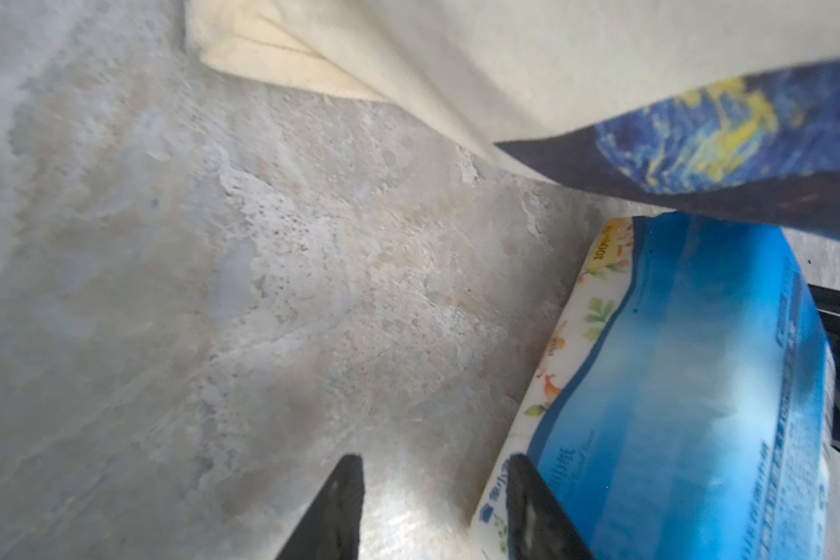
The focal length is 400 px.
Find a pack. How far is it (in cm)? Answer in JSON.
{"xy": [679, 406], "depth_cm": 10.7}
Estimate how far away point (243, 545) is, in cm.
10.0
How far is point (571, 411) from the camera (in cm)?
12.7
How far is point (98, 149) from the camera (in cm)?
9.3
